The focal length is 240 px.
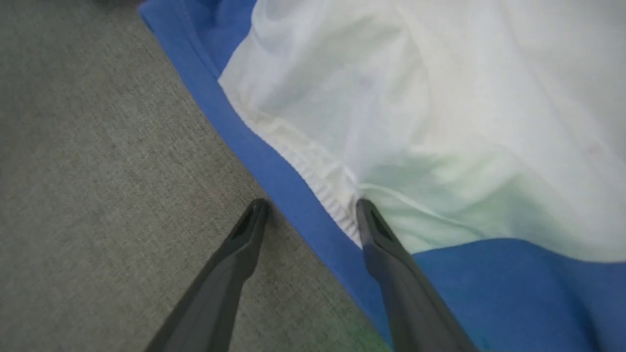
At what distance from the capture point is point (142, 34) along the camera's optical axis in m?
0.116

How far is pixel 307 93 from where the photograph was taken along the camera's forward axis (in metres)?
0.094

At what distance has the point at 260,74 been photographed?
9.9 cm

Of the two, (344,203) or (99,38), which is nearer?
(344,203)

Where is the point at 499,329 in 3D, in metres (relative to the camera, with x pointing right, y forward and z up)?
(0.071, 0.087, -0.058)

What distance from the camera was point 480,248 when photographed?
0.296 ft

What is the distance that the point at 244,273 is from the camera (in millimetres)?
79

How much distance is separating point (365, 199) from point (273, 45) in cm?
7.1

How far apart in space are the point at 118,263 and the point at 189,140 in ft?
0.192

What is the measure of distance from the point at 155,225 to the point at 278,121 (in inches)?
2.63

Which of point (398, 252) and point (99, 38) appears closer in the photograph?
point (398, 252)

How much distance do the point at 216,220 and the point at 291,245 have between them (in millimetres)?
33

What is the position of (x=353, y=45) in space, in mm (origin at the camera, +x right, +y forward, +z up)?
(15, 85, 45)

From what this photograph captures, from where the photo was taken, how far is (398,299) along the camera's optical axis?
0.065m

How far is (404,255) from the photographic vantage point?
0.075 meters

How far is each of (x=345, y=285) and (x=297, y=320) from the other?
0.077ft

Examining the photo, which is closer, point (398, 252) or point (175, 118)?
point (398, 252)

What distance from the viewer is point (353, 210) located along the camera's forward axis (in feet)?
0.307

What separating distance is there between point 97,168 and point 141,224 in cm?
3.4

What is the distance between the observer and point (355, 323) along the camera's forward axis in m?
0.093

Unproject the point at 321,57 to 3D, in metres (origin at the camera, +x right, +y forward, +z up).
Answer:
(0.004, 0.087, 0.042)
